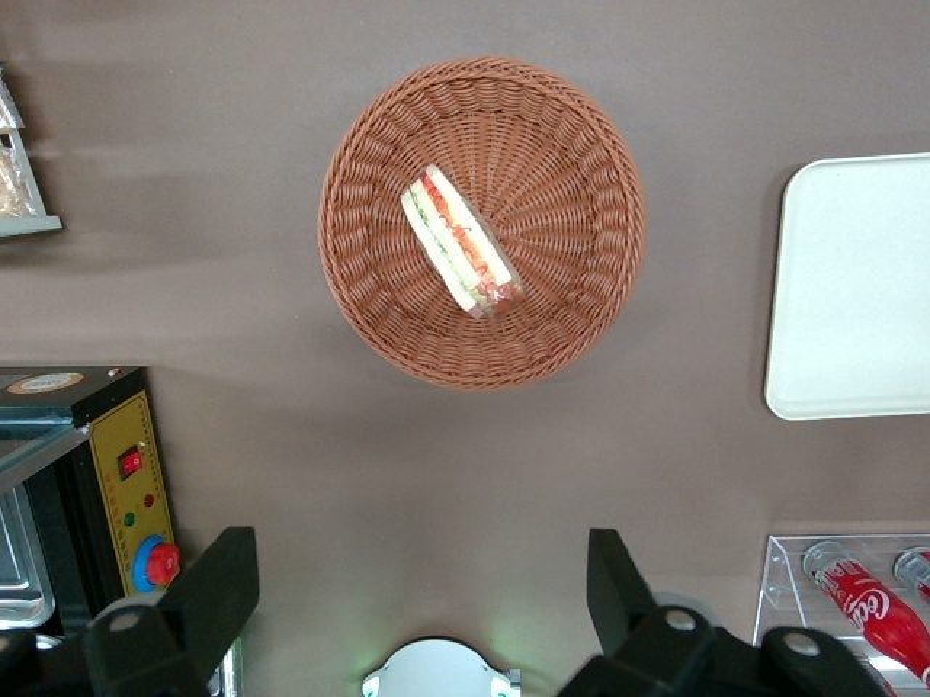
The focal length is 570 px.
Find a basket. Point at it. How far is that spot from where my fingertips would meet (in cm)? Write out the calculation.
Where the fingertips would meet: at (427, 536), depth: about 16.3 cm
Basket: at (525, 144), depth: about 51.8 cm
Ahead = object depth - fingertip depth = 51.8 - 16.3 = 35.5 cm
Right of the fingertips: about 6.4 cm
Down from the fingertips: about -24.8 cm
Total distance = sqrt(ahead^2 + right^2 + down^2) = sqrt(35.5^2 + 6.4^2 + (-24.8)^2) = 43.8 cm
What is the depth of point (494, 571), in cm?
67.2
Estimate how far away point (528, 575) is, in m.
0.672
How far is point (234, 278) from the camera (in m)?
0.575
